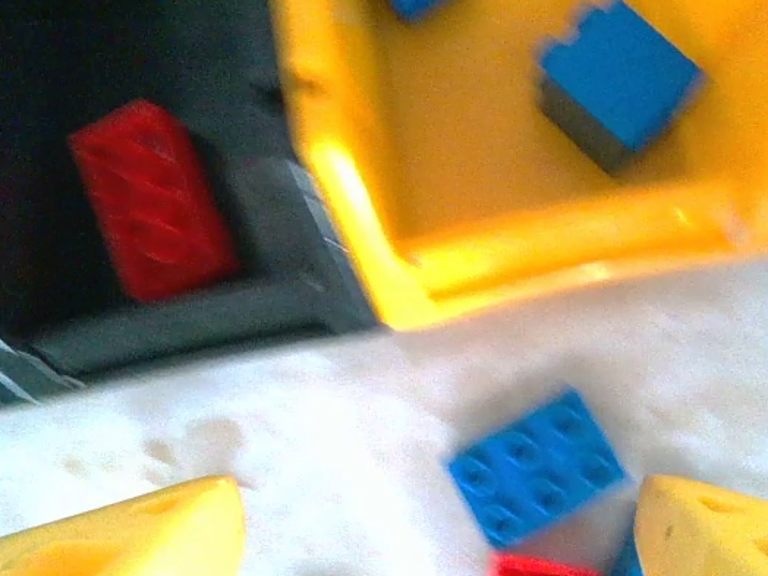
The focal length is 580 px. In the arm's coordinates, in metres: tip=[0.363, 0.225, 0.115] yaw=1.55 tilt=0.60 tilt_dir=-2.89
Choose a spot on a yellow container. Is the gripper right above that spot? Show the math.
Yellow container: pixel (468, 207)
Where the gripper would land: (488, 435)
Error right in the image ≈ -0.008 m
Error up in the image ≈ 0.076 m
Image right, in the arm's axes = (cos(yaw), sin(yaw)) = (cos(1.55), sin(1.55)) = (0.021, 1.000)
Image up, in the arm's axes = (-sin(yaw), cos(yaw)) = (-1.000, 0.021)
Move = error right × image right + error up × image up = -0.008 × (0.021, 1.000) + 0.076 × (-1.000, 0.021) = (-0.076, -0.006) m
Goal = tip + move = (0.363, 0.225) + (-0.076, -0.006) = (0.287, 0.219) m
Length of the move = √((-0.076)² + (-0.006)²) = 0.076 m
Lined up (within 0.02 m)? 0.076 ≥ 0.02, so no
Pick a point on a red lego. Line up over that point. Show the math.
Red lego: pixel (164, 230)
Where the gripper would land: (488, 435)
Error right in the image ≈ -0.109 m
Error up in the image ≈ 0.067 m
Image right, in the arm's axes = (cos(yaw), sin(yaw)) = (cos(1.55), sin(1.55)) = (0.021, 1.000)
Image up, in the arm's axes = (-sin(yaw), cos(yaw)) = (-1.000, 0.021)
Move = error right × image right + error up × image up = -0.109 × (0.021, 1.000) + 0.067 × (-1.000, 0.021) = (-0.069, -0.108) m
Goal = tip + move = (0.363, 0.225) + (-0.069, -0.108) = (0.294, 0.117) m
Length of the move = √((-0.069)² + (-0.108)²) = 0.128 m
Already lined up (within 0.02 m)? 0.128 ≥ 0.02, so no
